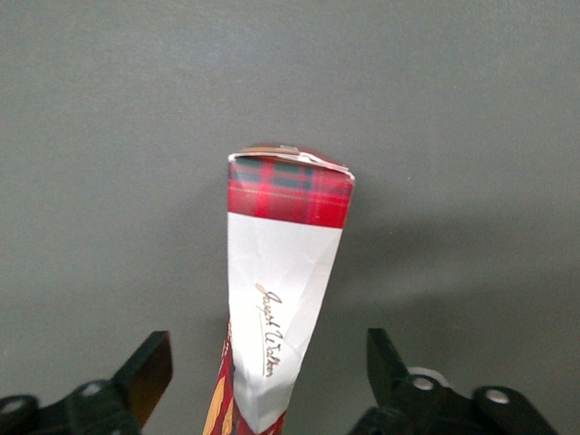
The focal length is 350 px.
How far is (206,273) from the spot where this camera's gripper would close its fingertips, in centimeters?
5.2

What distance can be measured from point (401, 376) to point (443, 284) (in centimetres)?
9.4

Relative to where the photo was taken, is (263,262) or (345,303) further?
(345,303)

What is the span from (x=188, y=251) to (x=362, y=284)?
0.096 m

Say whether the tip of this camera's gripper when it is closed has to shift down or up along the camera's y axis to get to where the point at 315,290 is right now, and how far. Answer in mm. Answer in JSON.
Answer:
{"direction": "up", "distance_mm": 32}

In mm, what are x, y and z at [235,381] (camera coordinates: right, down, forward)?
(-20, 54, 119)

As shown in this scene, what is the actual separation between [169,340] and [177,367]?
7.2 cm

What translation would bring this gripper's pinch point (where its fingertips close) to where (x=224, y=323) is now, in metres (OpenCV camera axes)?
(-0.027, 0.006, 0.038)

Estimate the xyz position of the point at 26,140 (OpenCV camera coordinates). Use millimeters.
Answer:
(-133, -41, 175)

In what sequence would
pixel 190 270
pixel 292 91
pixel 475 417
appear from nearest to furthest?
1. pixel 475 417
2. pixel 292 91
3. pixel 190 270

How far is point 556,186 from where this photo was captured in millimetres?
177

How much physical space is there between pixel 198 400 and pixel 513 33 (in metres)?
0.257

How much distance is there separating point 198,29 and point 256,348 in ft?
0.473

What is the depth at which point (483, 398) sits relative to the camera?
95mm

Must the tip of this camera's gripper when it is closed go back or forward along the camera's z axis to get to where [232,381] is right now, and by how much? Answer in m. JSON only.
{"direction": "back", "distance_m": 0.042}

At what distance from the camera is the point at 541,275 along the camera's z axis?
0.189m

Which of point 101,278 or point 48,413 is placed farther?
point 101,278

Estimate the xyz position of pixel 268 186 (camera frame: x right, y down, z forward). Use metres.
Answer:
(-0.007, -0.010, 0.101)

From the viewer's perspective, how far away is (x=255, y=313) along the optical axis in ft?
0.359

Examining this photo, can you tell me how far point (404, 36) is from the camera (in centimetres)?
16.3

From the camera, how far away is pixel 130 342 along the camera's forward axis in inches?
7.92

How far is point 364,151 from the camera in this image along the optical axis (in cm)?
17.5

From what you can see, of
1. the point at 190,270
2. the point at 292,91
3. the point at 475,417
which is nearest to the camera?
the point at 475,417

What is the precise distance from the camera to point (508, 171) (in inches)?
6.92

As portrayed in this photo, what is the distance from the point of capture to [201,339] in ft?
0.665

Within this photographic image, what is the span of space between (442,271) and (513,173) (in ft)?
0.199

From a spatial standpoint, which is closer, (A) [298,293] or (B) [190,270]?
(A) [298,293]
